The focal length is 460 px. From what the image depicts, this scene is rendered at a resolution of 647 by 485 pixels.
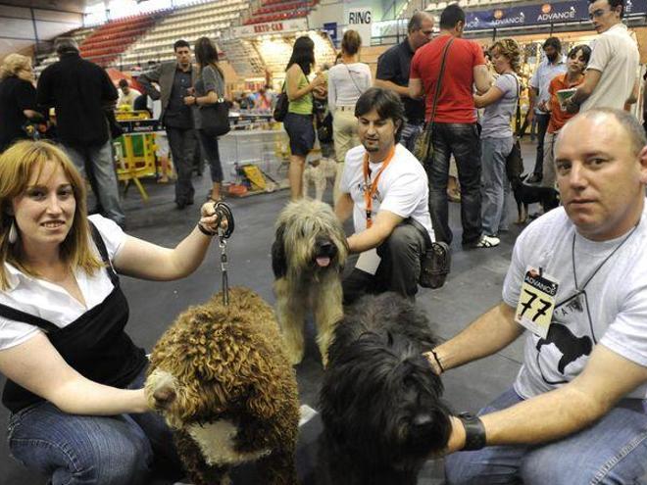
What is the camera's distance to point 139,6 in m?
30.8

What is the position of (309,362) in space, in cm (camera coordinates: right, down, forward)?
(-9, 74, 284)

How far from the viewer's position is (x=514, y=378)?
254cm

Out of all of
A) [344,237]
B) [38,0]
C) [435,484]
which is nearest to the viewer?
[435,484]

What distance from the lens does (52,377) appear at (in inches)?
60.3

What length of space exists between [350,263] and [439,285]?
1292mm

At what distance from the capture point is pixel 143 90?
32.7 ft

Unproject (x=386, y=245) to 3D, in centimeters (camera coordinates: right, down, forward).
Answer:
(37, 2, 264)

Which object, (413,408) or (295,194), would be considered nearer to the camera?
(413,408)

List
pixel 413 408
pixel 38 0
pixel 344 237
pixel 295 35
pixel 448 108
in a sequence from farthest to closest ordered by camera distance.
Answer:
pixel 38 0 > pixel 295 35 > pixel 448 108 > pixel 344 237 > pixel 413 408

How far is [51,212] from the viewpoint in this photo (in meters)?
1.60

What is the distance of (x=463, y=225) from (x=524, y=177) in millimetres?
1254

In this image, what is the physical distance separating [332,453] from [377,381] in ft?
1.44

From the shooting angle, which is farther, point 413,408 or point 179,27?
point 179,27

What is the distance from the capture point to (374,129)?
2583 millimetres

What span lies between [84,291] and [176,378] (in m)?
0.69

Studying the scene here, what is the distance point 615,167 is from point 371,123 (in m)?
1.51

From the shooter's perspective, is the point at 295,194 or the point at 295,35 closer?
the point at 295,194

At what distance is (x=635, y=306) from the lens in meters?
1.23

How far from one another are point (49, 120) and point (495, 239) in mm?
5050

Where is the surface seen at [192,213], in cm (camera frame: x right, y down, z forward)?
(-173, -39, 613)

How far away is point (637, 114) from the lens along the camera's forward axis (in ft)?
16.8

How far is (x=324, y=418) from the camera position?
1.49m
